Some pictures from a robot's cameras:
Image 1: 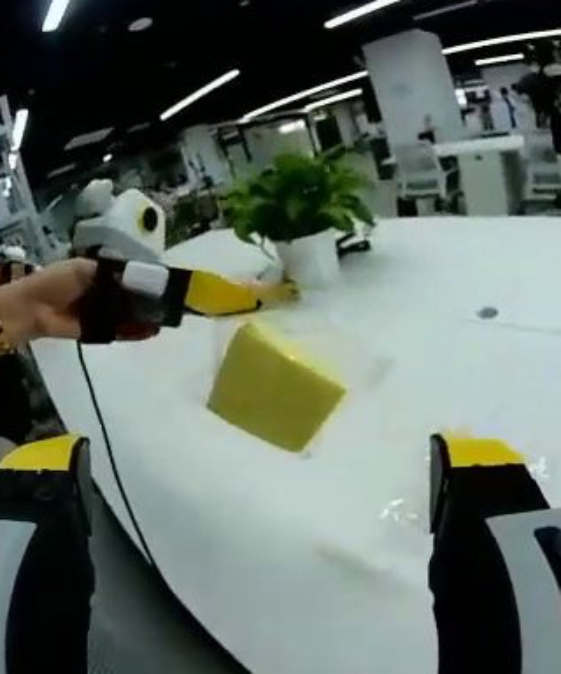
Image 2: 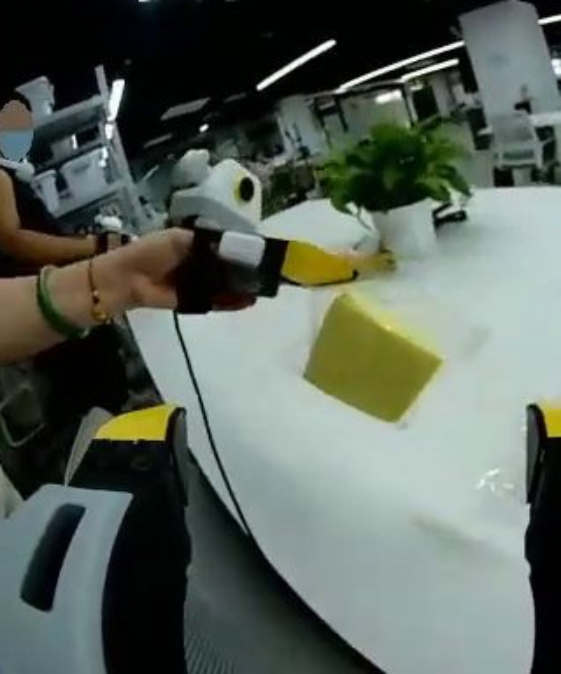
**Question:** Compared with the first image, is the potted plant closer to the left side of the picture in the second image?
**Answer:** No

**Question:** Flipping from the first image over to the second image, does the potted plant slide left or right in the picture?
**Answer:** Right

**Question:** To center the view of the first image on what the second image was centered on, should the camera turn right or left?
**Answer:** Left

